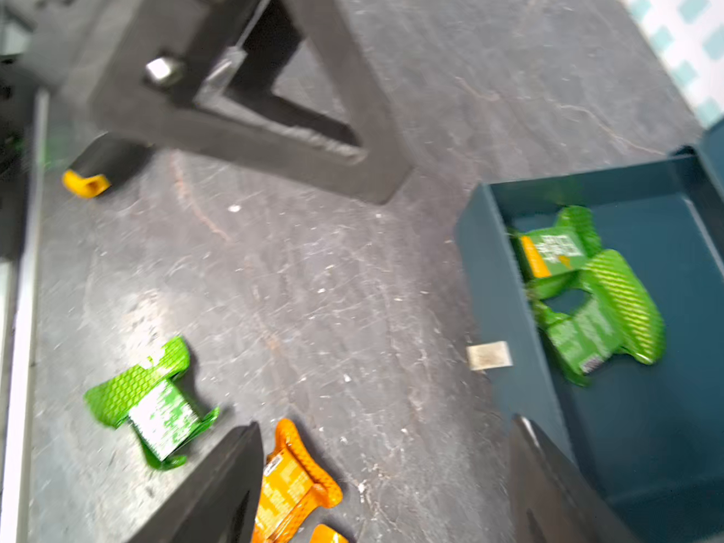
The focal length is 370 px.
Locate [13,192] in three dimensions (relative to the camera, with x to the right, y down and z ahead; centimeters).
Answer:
(-29.2, -6.2, 31.9)

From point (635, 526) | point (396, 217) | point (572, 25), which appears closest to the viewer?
point (635, 526)

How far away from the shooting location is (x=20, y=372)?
289mm

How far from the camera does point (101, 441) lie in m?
0.280

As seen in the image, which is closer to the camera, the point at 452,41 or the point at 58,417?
the point at 58,417

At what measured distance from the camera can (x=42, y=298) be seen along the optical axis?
306 mm

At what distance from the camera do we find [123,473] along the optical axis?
0.276 meters

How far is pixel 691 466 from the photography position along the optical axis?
0.235 m

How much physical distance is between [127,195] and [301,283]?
0.572 ft

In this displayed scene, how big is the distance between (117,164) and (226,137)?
0.290 meters

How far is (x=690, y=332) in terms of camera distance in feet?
0.844

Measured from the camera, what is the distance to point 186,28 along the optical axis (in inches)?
3.18

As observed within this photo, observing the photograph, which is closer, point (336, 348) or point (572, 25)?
point (336, 348)

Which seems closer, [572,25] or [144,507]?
[144,507]

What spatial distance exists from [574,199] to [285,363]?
252 mm

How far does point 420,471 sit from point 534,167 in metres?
0.302

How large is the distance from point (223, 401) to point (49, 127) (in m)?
0.294

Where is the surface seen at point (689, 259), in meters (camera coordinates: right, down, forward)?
(0.249, -0.008, 0.270)

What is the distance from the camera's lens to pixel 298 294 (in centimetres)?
32.5

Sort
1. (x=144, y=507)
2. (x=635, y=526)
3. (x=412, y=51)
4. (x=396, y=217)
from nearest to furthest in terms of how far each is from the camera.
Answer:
(x=635, y=526), (x=144, y=507), (x=396, y=217), (x=412, y=51)

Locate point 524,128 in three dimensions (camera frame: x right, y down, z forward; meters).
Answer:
(0.185, -0.152, 0.404)

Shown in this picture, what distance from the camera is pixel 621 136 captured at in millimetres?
414

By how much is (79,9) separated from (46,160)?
1.150ft
